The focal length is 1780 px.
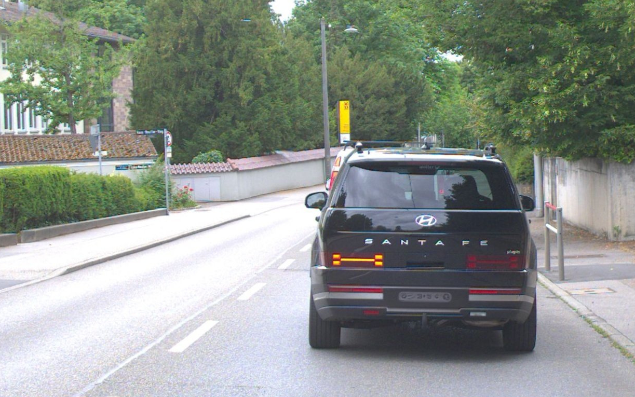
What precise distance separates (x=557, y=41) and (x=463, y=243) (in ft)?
73.6

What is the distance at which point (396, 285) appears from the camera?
44.9 ft

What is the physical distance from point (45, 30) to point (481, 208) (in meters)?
66.6

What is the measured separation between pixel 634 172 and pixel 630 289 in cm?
1128

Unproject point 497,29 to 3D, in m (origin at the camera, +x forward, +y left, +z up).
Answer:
(33.88, -3.43, 3.22)

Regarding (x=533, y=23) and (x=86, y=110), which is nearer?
(x=533, y=23)

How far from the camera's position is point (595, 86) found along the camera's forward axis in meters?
32.2

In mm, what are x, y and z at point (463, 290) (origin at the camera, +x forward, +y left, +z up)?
(13710, -1129, -707)

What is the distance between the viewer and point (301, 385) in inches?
502

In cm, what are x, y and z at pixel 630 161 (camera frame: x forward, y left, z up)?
(3267, -578, 69)

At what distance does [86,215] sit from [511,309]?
35.6m

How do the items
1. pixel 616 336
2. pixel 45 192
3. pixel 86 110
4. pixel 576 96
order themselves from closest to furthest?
pixel 616 336
pixel 576 96
pixel 45 192
pixel 86 110

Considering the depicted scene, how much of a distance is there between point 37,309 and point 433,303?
8537 mm

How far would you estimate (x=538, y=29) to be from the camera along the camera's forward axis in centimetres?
3309

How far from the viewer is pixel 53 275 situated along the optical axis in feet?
92.5

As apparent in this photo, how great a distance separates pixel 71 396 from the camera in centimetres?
1181

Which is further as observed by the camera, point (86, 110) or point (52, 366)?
point (86, 110)

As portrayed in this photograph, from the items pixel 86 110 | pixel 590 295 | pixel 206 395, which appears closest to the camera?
pixel 206 395

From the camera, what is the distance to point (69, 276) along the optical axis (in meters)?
28.0

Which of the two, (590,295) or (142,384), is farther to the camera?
(590,295)

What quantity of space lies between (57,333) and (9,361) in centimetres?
263

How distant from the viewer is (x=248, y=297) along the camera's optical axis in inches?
832

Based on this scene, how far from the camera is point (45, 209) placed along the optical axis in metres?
41.9
